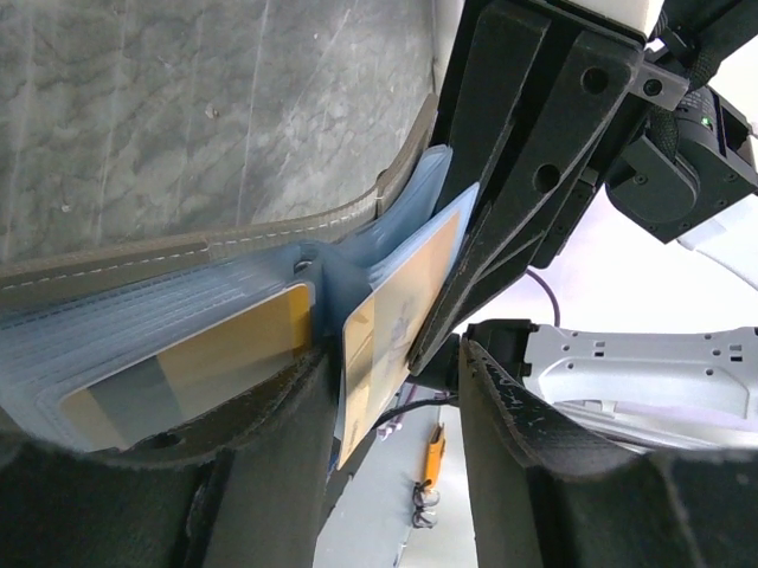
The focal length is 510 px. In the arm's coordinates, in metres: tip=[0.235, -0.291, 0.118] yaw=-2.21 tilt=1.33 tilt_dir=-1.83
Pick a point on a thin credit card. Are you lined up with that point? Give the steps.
Thin credit card: at (206, 369)
Spot straight below the gripper: (102, 295)
Offset right in the image ~ -0.032 m, after correcting for the viewing angle (in raw pixels, the point is right of the landing spot)
Offset up in the image ~ 0.008 m, after correcting for the viewing angle (in raw pixels, the point is below the landing spot)
Image right, in the arm's axes = (cos(yaw), sin(yaw)) = (cos(-2.21), sin(-2.21)) = (-0.597, -0.803)
Image up, in the arm's axes = (-sin(yaw), cos(yaw)) = (0.803, -0.597)
Move = offset right * image right + offset up * image up = -0.032 * (-0.597, -0.803) + 0.008 * (0.803, -0.597) = (0.026, 0.021) m
Target = tip + move = (0.235, -0.291) + (0.026, 0.021) = (0.261, -0.270) m
Length of the move = sqrt(0.026**2 + 0.021**2) = 0.033 m
Lined up (within 0.02 m)? 0.033 >= 0.02, so no
